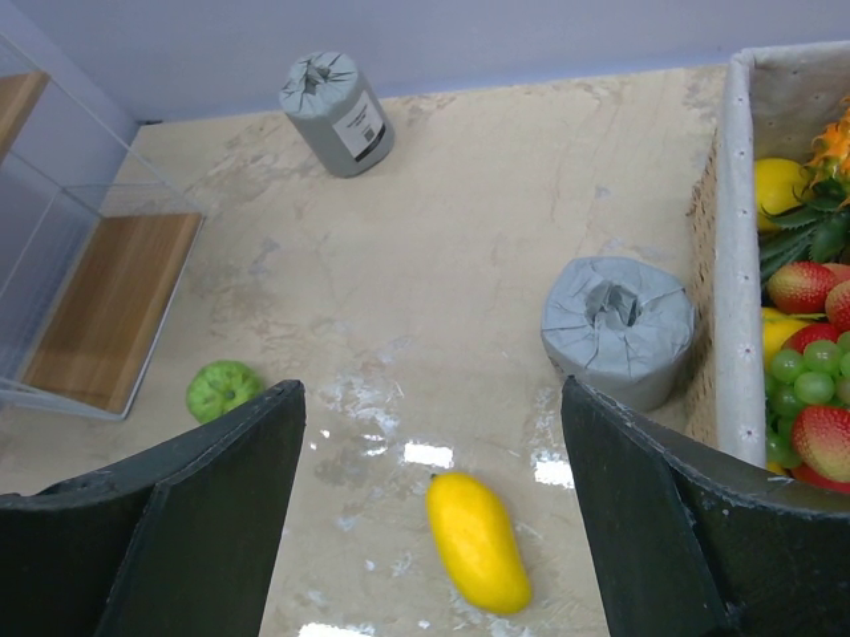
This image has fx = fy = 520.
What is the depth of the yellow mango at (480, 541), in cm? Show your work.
Real size ≈ 6.2 cm
Edges: (439, 554), (513, 532)
Size in pixels = sqrt((513 - 439)^2 + (554 - 532)^2) = 77 px
Distance from the camera = focal length * real size / size in pixels = 520 * 6.2 / 77 = 41.9 cm
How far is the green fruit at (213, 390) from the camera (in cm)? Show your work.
Real size ≈ 7.2 cm
Edges: (187, 405), (252, 369)
Size in pixels = sqrt((252 - 187)^2 + (405 - 369)^2) = 74 px
Distance from the camera = focal length * real size / size in pixels = 520 * 7.2 / 74 = 50.6 cm
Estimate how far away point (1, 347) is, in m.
0.700
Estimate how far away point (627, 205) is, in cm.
55.7
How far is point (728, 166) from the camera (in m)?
0.346
